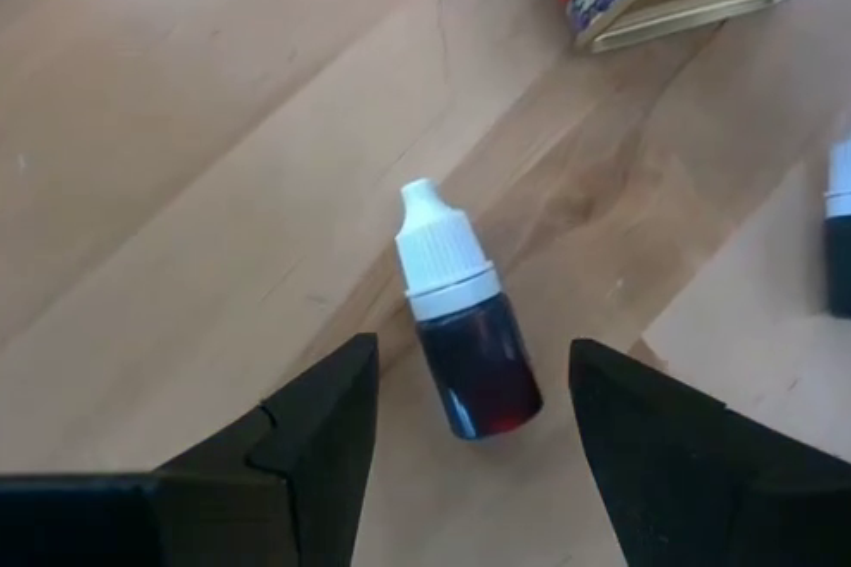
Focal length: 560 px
Size comparison between the white cap at (452,283) and the small black dropper bottle at (467,331), please. Which is bigger? -> The small black dropper bottle.
Can I get the width of the white cap at (452,283)? -> Approximately 0.6 inches.
From this photo, how wide is the small black dropper bottle at (467,331)? -> Approximately 0.6 inches.
Say the depth of the white cap at (452,283). -> Approximately 4.0 inches.
